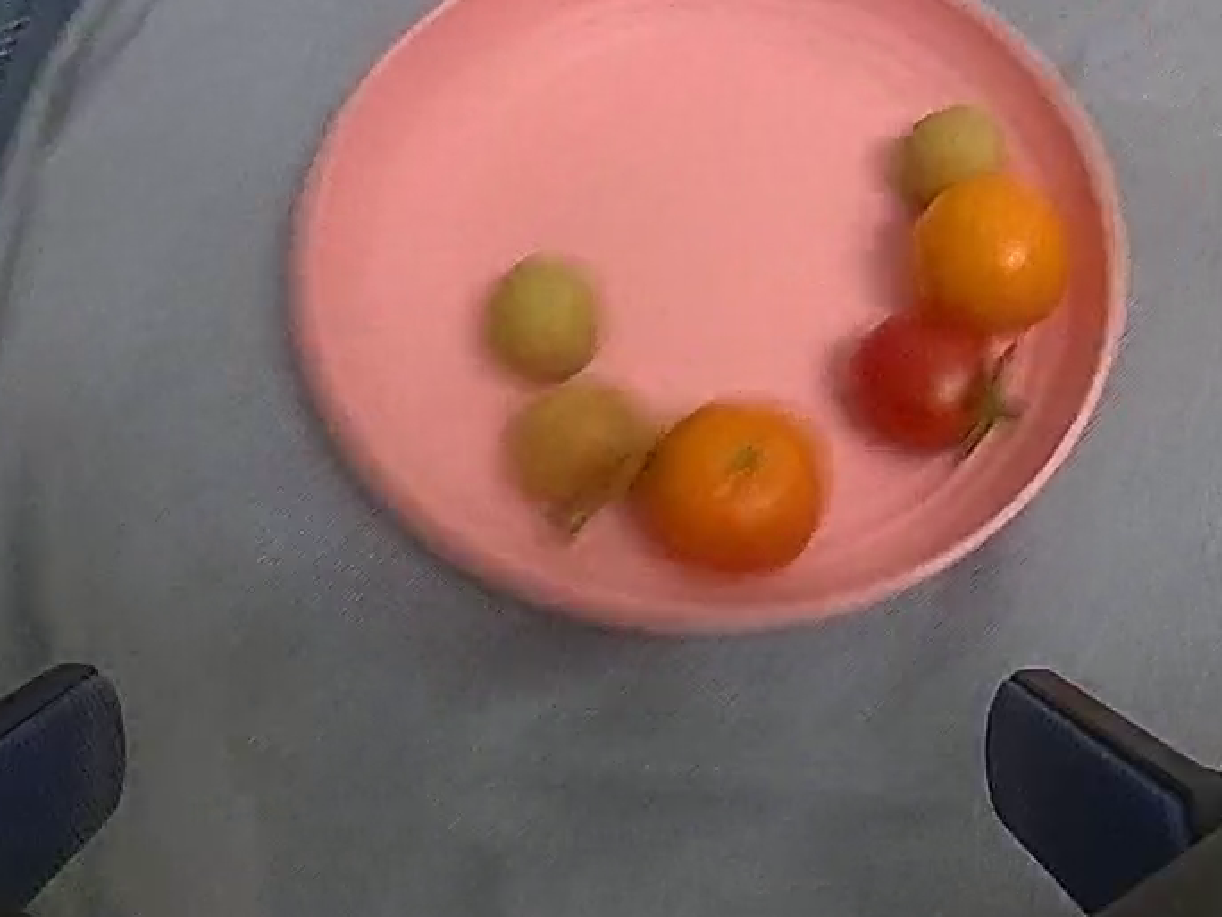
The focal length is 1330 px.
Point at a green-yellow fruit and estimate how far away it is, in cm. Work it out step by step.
Pixel: (544, 313)
Endpoints: (543, 256), (543, 381)
Apparent span = 381 − 256 = 125 px
Physical span ≈ 3.0 cm
Distance from the camera = focal length × physical span ÷ apparent span = 1330 × 3.0 ÷ 125 = 31.9 cm
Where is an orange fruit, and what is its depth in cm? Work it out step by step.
Pixel: (733, 490)
Endpoints: (636, 488), (822, 488)
Apparent span = 822 − 636 = 186 px
Physical span ≈ 4.0 cm
Distance from the camera = focal length × physical span ÷ apparent span = 1330 × 4.0 ÷ 186 = 28.6 cm
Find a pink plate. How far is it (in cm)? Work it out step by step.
Pixel: (663, 102)
Endpoints: (293, 294), (1125, 256)
Apparent span = √((1125 − 293)² + (294 − 256)²) = 833 px
Physical span ≈ 20.2 cm
Distance from the camera = focal length × physical span ÷ apparent span = 1330 × 20.2 ÷ 833 = 32.3 cm
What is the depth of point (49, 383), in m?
0.330
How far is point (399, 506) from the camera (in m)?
0.292
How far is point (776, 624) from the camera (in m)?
0.291
